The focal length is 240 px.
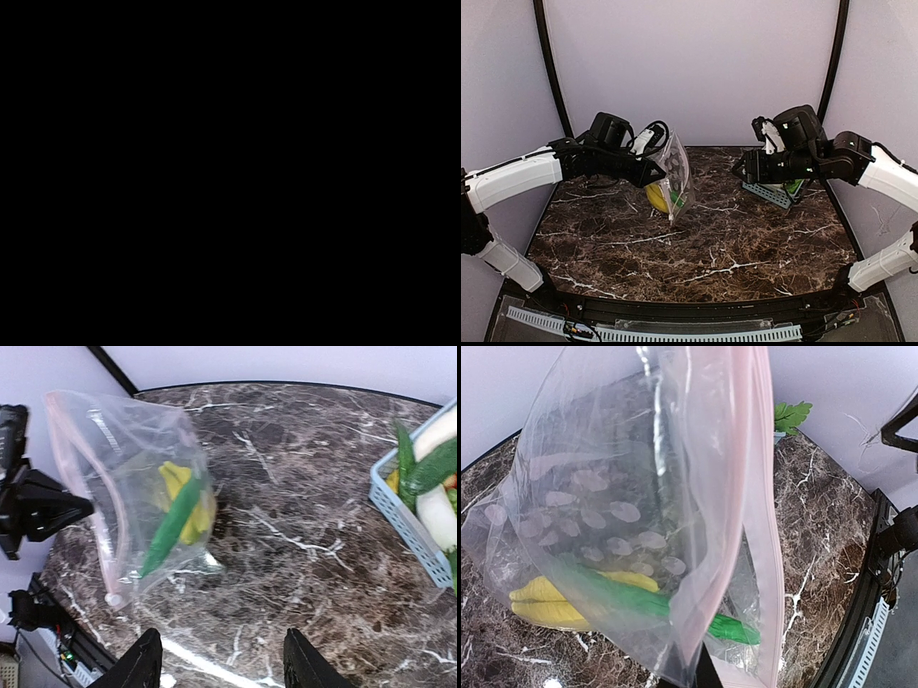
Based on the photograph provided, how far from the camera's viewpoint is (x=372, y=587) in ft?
0.991

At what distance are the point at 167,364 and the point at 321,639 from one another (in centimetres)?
77.4

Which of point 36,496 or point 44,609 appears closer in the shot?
point 36,496

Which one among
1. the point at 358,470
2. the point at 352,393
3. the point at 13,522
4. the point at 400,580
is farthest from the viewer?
the point at 352,393

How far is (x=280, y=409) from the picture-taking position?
0.488 metres

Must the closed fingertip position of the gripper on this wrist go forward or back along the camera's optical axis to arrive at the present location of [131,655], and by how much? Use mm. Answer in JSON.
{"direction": "back", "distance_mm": 23}

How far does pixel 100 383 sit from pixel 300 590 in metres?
0.844

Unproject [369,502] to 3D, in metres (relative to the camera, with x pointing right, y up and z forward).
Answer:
(0.240, 0.024, 0.351)

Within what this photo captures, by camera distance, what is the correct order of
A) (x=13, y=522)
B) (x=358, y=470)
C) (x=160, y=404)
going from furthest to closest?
(x=160, y=404)
(x=358, y=470)
(x=13, y=522)

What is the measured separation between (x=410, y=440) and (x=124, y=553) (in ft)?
1.281

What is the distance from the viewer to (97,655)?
41.8 cm

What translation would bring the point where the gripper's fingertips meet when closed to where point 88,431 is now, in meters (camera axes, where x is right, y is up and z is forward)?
(-0.110, 0.123, 0.080)

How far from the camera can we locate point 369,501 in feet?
1.150

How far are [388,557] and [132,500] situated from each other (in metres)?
0.354

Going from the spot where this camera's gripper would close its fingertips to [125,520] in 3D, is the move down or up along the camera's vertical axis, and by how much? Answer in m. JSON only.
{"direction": "up", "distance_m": 0.049}

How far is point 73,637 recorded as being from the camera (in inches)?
17.96

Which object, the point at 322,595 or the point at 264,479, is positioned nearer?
the point at 322,595

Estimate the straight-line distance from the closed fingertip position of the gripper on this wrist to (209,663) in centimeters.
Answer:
31.0

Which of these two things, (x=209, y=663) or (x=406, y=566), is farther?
(x=209, y=663)

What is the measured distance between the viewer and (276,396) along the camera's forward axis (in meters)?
0.507

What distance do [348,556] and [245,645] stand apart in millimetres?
208

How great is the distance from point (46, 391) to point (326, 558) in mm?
822

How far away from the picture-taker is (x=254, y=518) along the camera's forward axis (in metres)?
0.415

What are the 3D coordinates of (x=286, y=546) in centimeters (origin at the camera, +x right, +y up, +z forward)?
(10.1, -4.5, 37.7)

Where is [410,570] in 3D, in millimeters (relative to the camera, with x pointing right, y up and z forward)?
(284, -81, 286)

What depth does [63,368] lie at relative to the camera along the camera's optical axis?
1.782ft

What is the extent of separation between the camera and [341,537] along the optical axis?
1.144 ft
